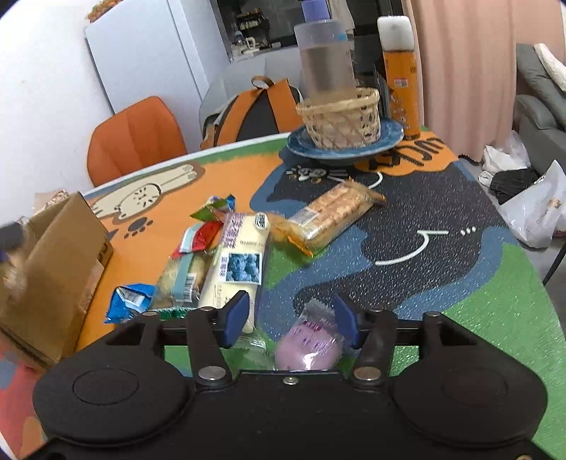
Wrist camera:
Between the wafer packet located at (332,212) and the blue plate located at (389,138), the greater distance from the camera belongs to the blue plate.
The offset in depth of the orange can located at (401,78) relative to the blue wrapper located at (129,301) is 0.102m.
The distance between the lens and the cartoon mat located at (424,226) is 0.220m.
Relative to the camera, the wicker basket located at (339,117) sits at a depth of 0.284m.
